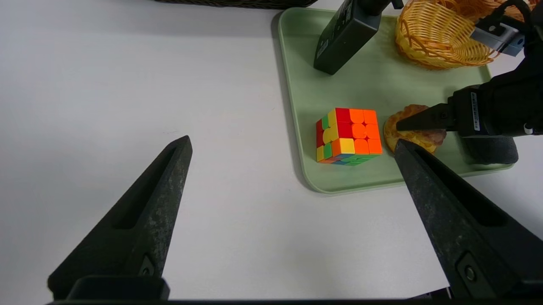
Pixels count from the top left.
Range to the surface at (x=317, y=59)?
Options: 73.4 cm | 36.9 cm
36.9 cm
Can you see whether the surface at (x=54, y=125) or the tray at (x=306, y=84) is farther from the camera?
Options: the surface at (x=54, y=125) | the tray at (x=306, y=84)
the tray at (x=306, y=84)
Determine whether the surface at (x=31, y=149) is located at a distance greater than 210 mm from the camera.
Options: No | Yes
Yes
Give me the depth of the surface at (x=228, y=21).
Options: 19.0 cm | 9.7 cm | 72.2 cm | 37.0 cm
37.0 cm
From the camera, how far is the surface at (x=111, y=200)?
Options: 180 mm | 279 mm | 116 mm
279 mm
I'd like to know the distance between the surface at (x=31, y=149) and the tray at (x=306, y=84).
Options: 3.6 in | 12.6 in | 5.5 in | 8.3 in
12.6 in
